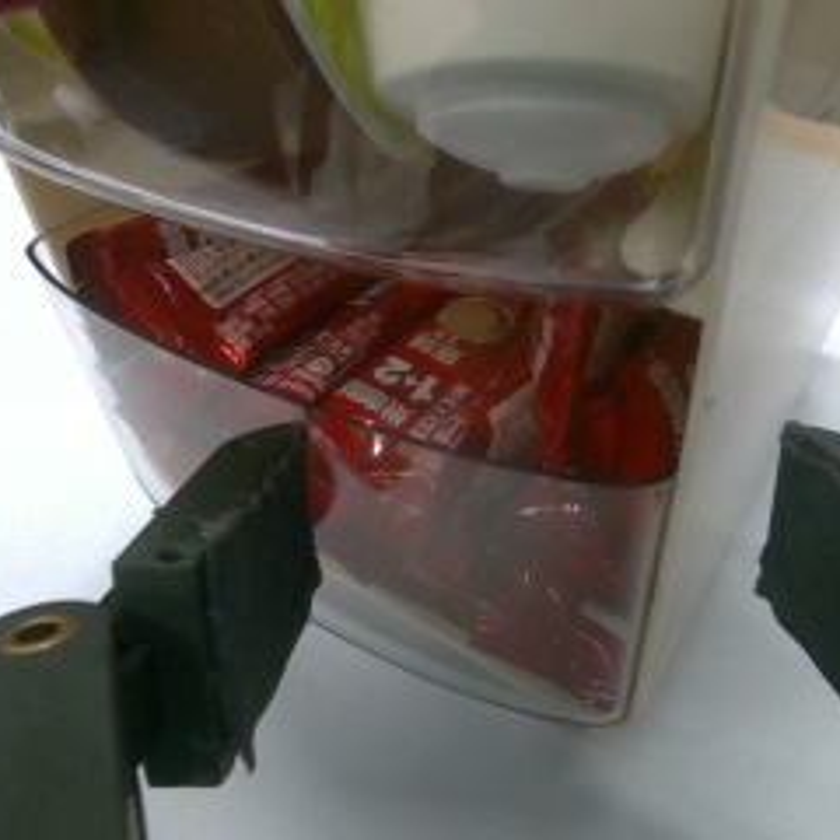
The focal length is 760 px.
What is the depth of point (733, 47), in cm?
6.2
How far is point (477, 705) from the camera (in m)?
0.153
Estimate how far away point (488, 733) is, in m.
0.148
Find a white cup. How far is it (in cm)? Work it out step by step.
Location: (551, 89)
Edge pixels: (379, 96), (712, 96)
Span in pixels = 712 - 379 = 333 px
Actual span: about 3.1 cm
Depth = focal length * actual span / span in pixels = 760 * 3.1 / 333 = 7.1 cm
